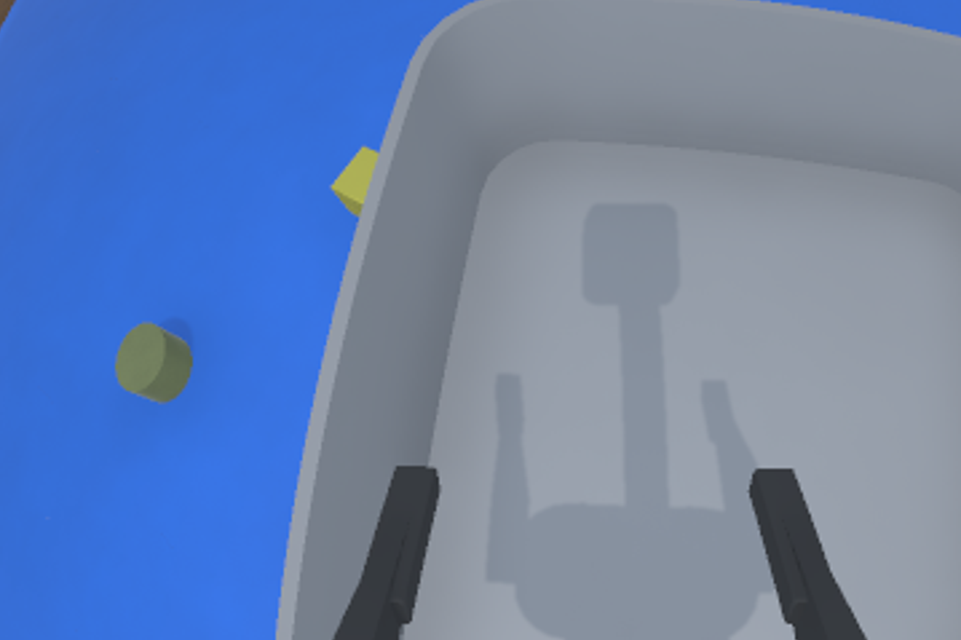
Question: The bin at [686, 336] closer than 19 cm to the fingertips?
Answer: Yes

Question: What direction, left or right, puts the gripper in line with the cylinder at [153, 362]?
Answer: Left

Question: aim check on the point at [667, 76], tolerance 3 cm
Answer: No

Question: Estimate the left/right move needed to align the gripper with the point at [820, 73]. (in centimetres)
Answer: Right by 8 cm

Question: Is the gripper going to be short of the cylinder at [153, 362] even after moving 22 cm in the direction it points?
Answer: No

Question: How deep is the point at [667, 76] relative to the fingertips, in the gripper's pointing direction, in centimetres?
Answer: ~14 cm

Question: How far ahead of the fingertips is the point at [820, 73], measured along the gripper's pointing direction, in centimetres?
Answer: ~13 cm

